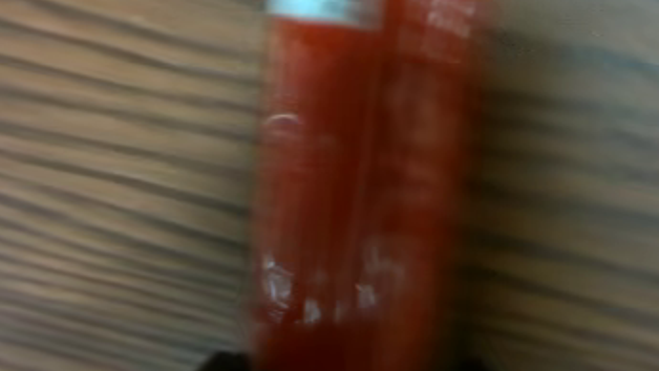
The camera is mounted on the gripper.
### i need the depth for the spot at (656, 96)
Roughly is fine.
9 cm

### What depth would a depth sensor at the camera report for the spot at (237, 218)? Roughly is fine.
10 cm

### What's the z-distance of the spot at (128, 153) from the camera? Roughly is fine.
11 cm

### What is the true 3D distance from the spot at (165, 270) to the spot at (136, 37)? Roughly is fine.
4 cm

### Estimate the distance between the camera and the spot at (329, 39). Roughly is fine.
9 cm

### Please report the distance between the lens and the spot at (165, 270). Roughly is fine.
11 cm

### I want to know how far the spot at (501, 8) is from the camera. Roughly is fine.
9 cm

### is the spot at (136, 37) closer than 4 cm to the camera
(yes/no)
No

